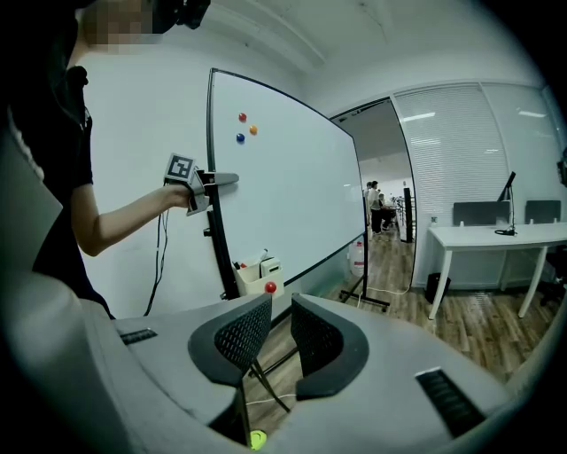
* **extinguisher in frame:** nope
* **whiteboard position in the image:** (283, 177)
